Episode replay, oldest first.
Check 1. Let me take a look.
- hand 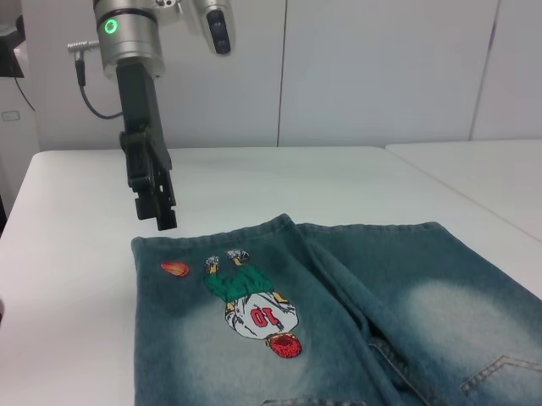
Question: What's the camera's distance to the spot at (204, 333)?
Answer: About 0.413 m

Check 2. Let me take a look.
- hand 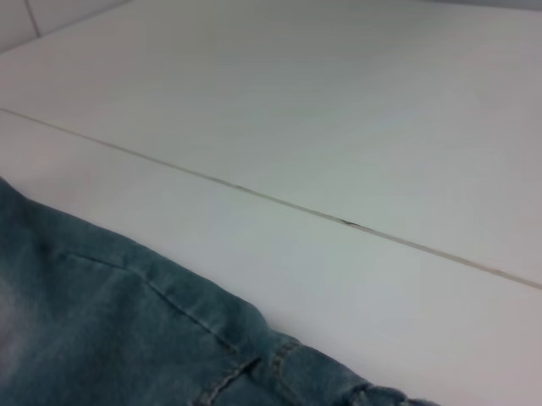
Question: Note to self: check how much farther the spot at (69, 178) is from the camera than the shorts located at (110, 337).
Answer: About 0.197 m

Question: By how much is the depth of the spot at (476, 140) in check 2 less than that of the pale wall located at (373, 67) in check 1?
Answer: 0.392 m

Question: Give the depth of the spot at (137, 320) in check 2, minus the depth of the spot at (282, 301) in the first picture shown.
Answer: -0.124 m

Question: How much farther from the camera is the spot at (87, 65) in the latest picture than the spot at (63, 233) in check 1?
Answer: 0.226 m

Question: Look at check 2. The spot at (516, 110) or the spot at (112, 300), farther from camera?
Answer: The spot at (516, 110)

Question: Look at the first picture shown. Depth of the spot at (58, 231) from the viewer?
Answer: About 0.560 m

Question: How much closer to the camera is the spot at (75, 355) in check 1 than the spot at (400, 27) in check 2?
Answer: 0.412 m

